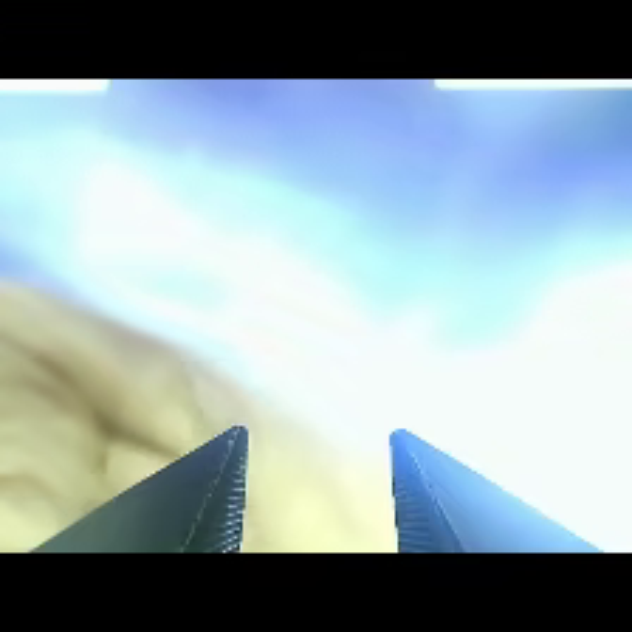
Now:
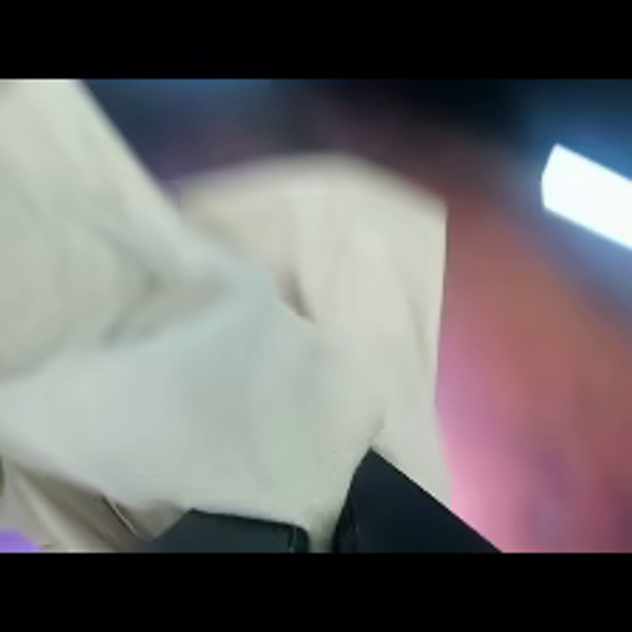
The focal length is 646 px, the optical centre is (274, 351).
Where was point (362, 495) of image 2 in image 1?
on the gripper
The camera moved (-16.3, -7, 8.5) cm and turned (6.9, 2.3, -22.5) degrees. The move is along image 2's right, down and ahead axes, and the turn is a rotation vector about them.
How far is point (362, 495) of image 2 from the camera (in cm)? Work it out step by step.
In image 1: it moves with the camera, so can't triangulate
Estimated depth ≈ 12.7 cm
